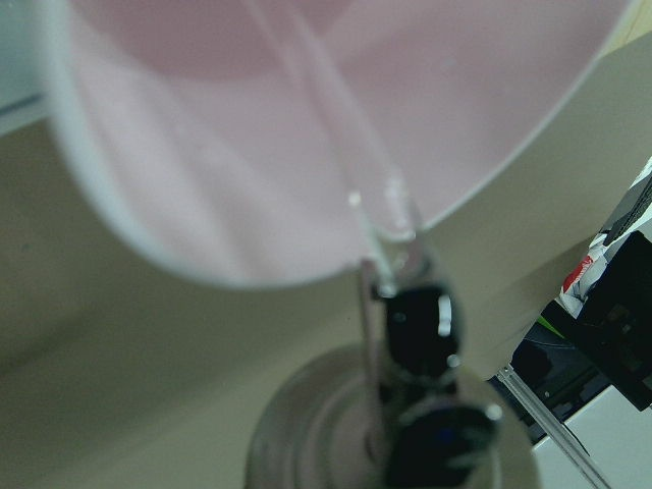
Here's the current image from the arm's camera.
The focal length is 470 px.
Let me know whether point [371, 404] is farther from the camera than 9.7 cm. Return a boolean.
true
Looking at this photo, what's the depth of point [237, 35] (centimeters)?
approximately 10.1 cm
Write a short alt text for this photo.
A blurry close-up of a pale pink, rounded object with a clear strip and a dark clamp-like part in front of it.
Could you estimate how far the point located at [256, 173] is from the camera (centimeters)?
approximately 8.2 cm
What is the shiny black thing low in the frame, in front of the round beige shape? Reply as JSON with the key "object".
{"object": "a dark, glossy clamp-like part, possibly a gripper tip"}
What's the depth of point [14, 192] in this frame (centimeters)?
approximately 16.9 cm
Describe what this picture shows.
A tilted, out-of-focus close view shows a pale pink rounded object at the top, a glossy black part and a round beige shape below it, and a beige surface behind, with dark items and a metal bar off to the right.
